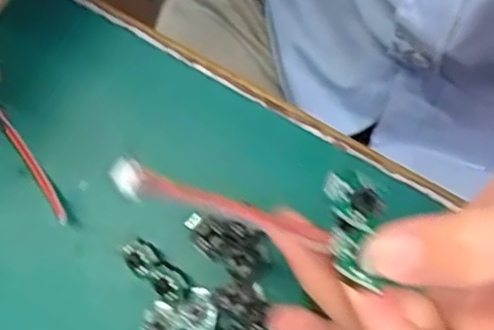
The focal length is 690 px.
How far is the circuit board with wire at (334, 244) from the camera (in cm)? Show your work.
Edge pixels: (109, 174), (389, 284)
Actual size: about 8.6 cm
Size in the image = sqrt((389 - 109)^2 + (284 - 174)^2) = 301 px
Depth = focal length * actual size / size in the image = 690 * 8.6 / 301 = 19.7 cm
